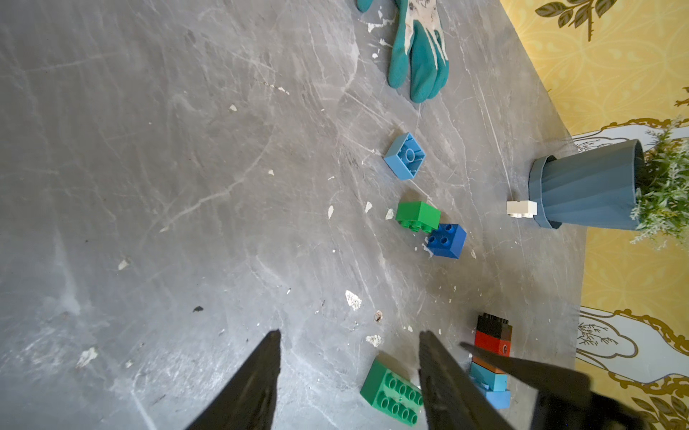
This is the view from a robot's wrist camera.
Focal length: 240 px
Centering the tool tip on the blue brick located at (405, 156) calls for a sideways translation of 2.4 inches to the right.
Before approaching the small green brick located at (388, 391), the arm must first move 1.5 inches to the right and 6.0 inches down.
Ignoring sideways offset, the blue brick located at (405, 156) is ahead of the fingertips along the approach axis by 6.9 inches.
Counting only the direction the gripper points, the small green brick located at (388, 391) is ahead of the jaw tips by 2.5 inches.
